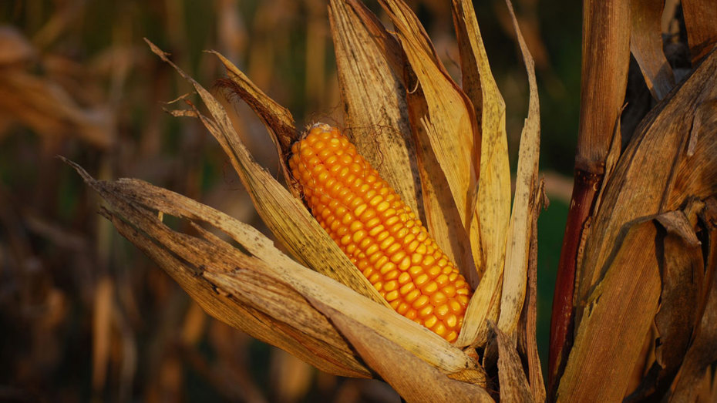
| distance from camera to point (x=344, y=157) | 415 millimetres |
| straight-line distance the corn cob @ (x=378, y=232) to the dry leaf @ (x=264, y=285) | 76 millimetres |
| range to the corn cob @ (x=378, y=232) | 407 millimetres |
| depth at the dry leaf @ (x=264, y=285) | 376 millimetres |
| point (x=357, y=105) distance from viewpoint | 459 millimetres |
| point (x=338, y=8) range from camera | 457 millimetres |
| true distance point (x=338, y=8) to point (x=321, y=183) | 124 millimetres |
| point (x=321, y=183) camera depth | 417 millimetres |
